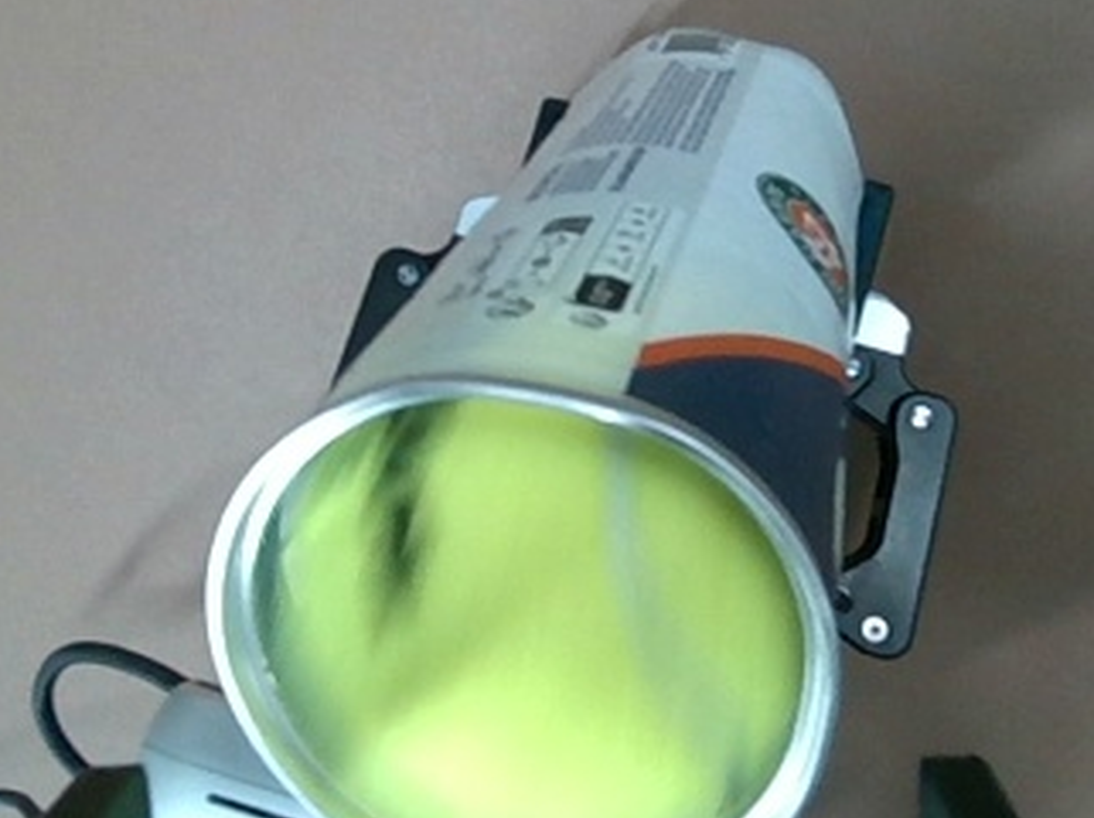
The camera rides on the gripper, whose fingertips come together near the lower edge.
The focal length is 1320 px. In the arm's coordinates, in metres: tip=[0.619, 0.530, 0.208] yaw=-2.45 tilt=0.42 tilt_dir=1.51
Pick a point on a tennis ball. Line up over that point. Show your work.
Tennis ball: pixel (529, 639)
Where the gripper would land: (560, 737)
Error right in the image ≈ -0.005 m
Error up in the image ≈ 0.012 m
Image right, in the arm's axes = (cos(yaw), sin(yaw)) = (cos(-2.45), sin(-2.45)) = (-0.770, -0.638)
Image up, in the arm's axes = (-sin(yaw), cos(yaw)) = (0.638, -0.770)
Move = error right × image right + error up × image up = -0.005 × (-0.770, -0.638) + 0.012 × (0.638, -0.770) = (0.012, -0.006) m
New position = tip + move = (0.619, 0.530) + (0.012, -0.006) = (0.631, 0.524) m
Length of the move = √(0.012² + (-0.006)²) = 0.013 m
Lined up to begin with (within 0.02 m)? 0.013 < 0.02, so yes
